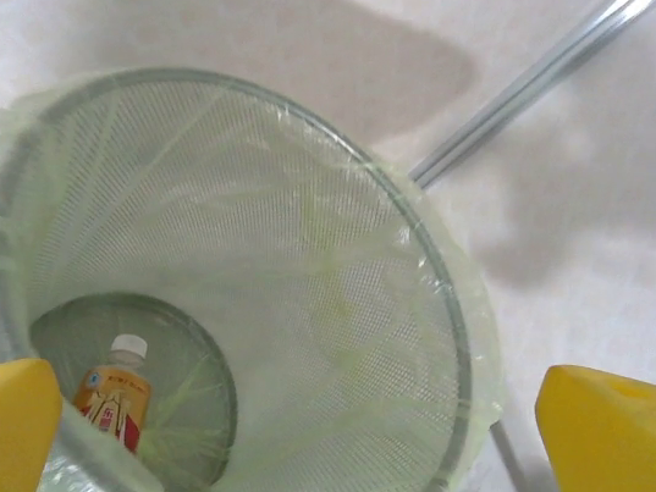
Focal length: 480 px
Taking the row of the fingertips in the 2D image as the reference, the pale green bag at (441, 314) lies above it.
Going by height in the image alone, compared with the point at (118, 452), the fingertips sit higher.
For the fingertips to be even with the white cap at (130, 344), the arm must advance 24 cm.
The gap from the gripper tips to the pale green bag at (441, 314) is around 23 cm.
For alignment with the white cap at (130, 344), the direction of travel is left.
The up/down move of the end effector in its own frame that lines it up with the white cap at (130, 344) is 21 cm down.
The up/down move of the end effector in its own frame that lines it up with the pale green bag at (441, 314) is 12 cm down.
